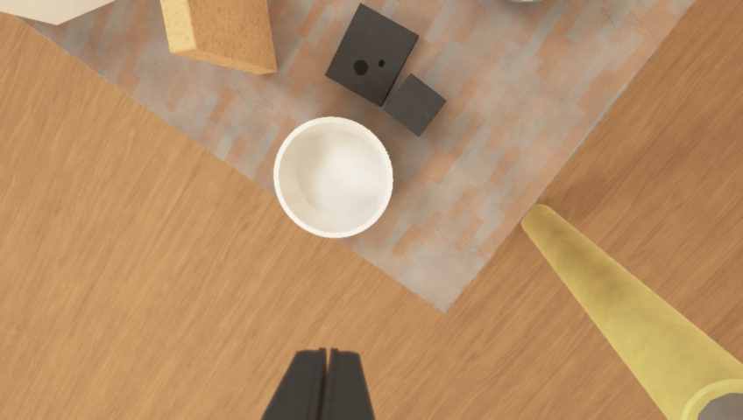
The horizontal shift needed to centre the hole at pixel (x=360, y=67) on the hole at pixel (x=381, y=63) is 2 centimeters.
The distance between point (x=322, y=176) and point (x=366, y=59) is 11 centimeters.
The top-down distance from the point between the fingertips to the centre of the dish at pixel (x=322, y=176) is 7 centimeters.
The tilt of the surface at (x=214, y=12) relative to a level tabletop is 90°.
